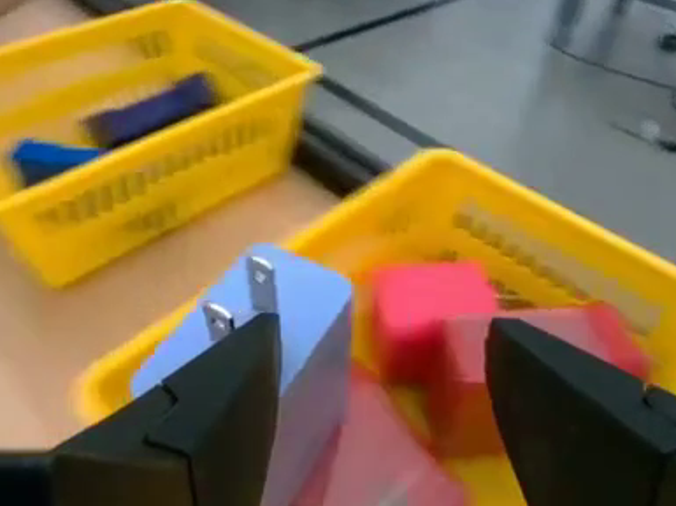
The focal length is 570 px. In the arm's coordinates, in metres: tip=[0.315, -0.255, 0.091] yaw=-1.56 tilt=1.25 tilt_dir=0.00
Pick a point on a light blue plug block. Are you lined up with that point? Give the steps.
Light blue plug block: at (316, 308)
Spot straight below the gripper: (357, 500)
Gap right in the image: about -0.013 m
Gap up in the image: about 0.015 m
Image right, in the arm's axes = (cos(yaw), sin(yaw)) = (cos(-1.56), sin(-1.56)) = (0.011, -1.000)
Image up, in the arm's axes = (-sin(yaw), cos(yaw)) = (1.000, 0.011)
Move = gap right * image right + gap up * image up = -0.013 * (0.011, -1.000) + 0.015 * (1.000, 0.011) = (0.015, 0.013) m
Target = tip + move = (0.315, -0.255) + (0.015, 0.013) = (0.330, -0.242) m
Distance to move = sqrt(0.015^2 + 0.013^2) = 0.01985 m
Lined up (within 0.02 m)? 0.01985 < 0.02, so yes
